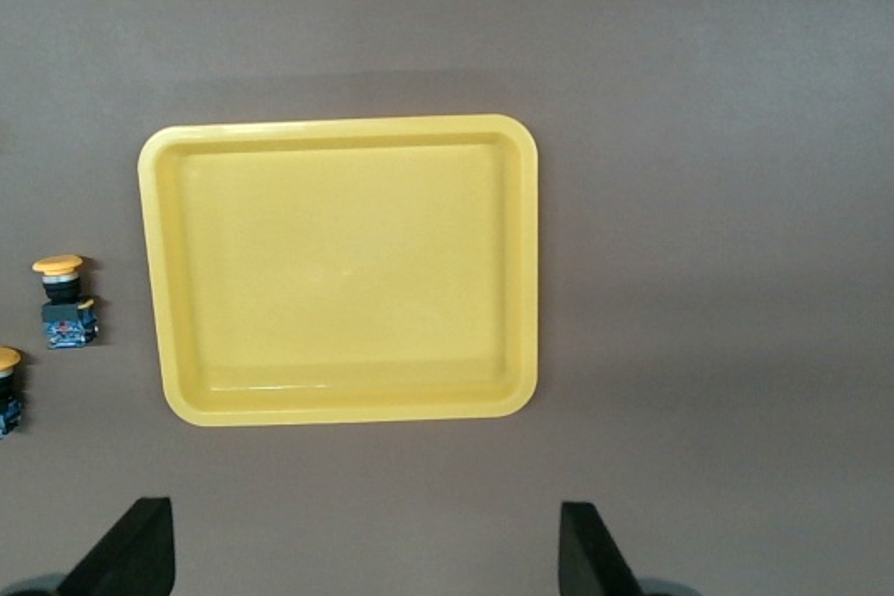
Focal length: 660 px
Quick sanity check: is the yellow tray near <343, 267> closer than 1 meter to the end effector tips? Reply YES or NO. YES.
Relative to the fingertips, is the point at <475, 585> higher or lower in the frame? Lower.
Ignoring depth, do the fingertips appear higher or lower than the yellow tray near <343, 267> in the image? Lower.
